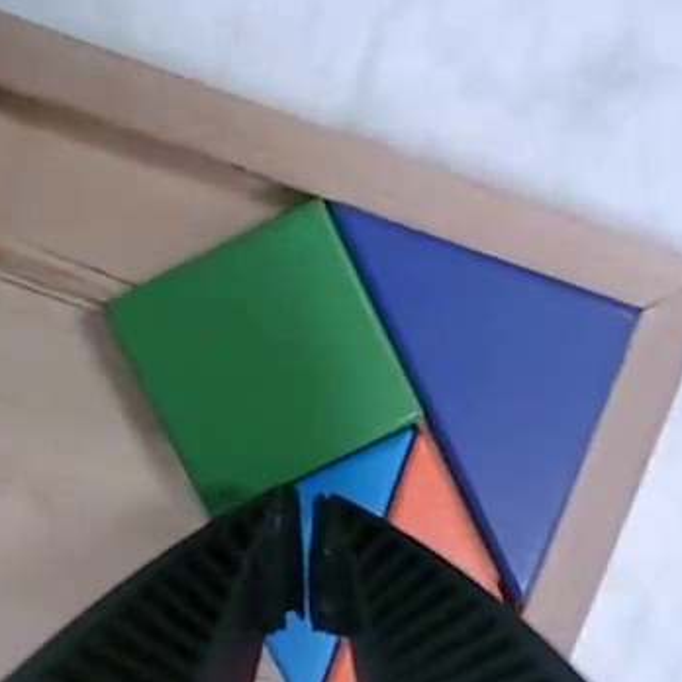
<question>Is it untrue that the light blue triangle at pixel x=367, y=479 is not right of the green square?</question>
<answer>Yes</answer>
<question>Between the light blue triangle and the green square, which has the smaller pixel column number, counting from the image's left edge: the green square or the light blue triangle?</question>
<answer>The green square</answer>
